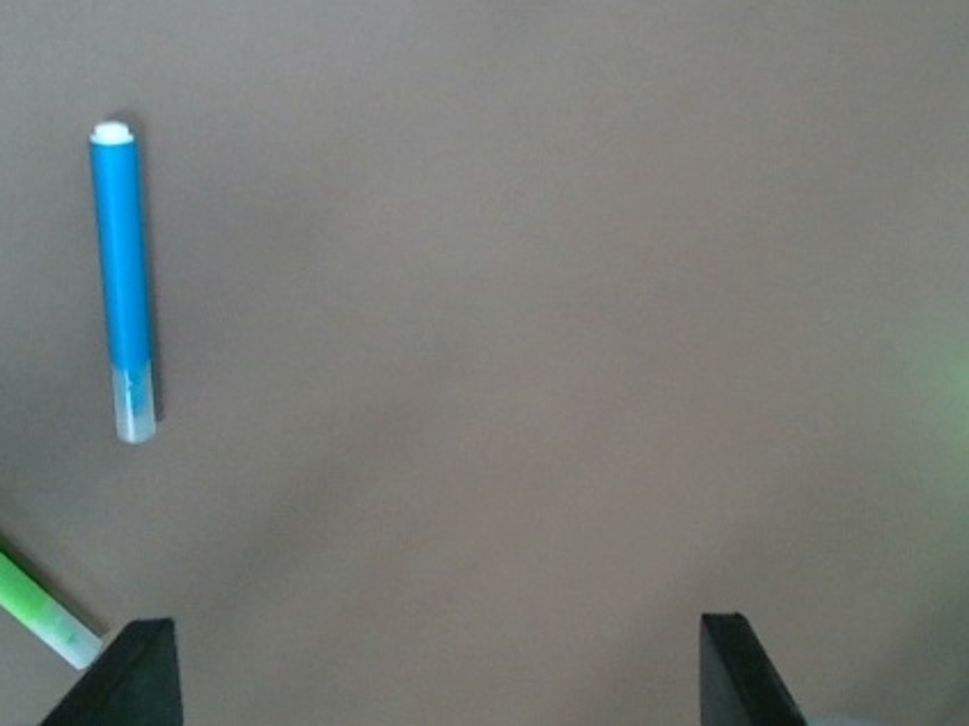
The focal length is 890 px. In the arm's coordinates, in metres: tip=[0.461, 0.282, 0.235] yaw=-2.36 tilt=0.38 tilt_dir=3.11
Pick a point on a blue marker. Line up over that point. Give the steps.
Blue marker: pixel (122, 271)
Spot straight below the gripper: (317, 247)
Offset right in the image ≈ -0.076 m
Offset up in the image ≈ 0.003 m
Image right, in the arm's axes = (cos(yaw), sin(yaw)) = (cos(-2.36), sin(-2.36)) = (-0.710, -0.704)
Image up, in the arm's axes = (-sin(yaw), cos(yaw)) = (0.704, -0.710)
Move = offset right × image right + offset up × image up = -0.076 × (-0.710, -0.704) + 0.003 × (0.704, -0.710) = (0.056, 0.051) m
Target = tip + move = (0.461, 0.282) + (0.056, 0.051) = (0.517, 0.333) m
Distance to move = √(0.056² + 0.051²) = 0.076 m
Lined up before moving (within 0.02 m)? 0.076 ≥ 0.02, so no
